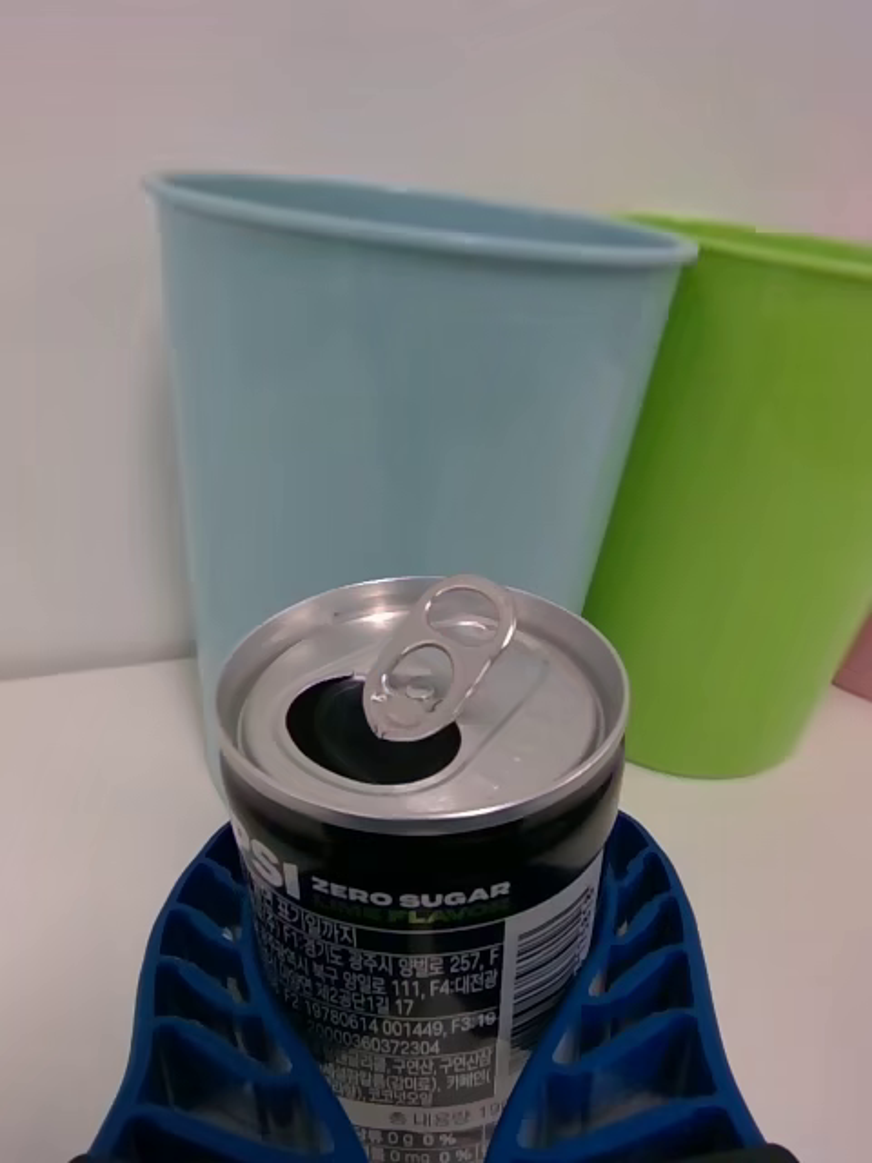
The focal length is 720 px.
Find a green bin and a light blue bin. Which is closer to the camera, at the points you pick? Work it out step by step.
Green bin: at (736, 551), depth ≈ 27.3 cm
Light blue bin: at (327, 386), depth ≈ 17.6 cm
Comparison: 17.6 < 27.3
Answer: light blue bin
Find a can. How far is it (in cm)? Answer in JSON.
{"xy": [422, 825], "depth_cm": 7.8}
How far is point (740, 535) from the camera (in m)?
0.270
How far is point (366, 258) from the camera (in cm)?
15.7
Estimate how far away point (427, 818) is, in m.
0.079
